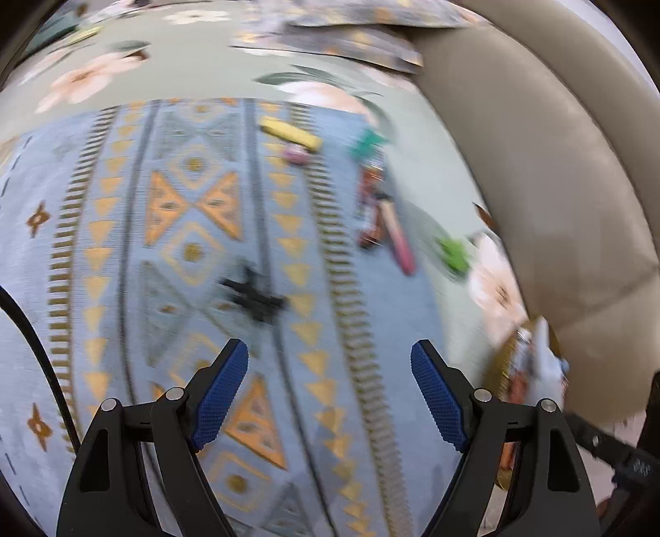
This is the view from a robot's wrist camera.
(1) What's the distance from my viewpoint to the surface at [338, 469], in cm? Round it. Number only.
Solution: 18
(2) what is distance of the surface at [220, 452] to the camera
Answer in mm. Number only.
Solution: 148
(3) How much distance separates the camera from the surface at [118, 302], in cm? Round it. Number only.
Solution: 15
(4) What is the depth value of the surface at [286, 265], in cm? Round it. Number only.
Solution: 22
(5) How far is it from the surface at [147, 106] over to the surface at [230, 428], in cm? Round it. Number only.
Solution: 37
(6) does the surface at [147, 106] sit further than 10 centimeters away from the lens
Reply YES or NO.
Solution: YES
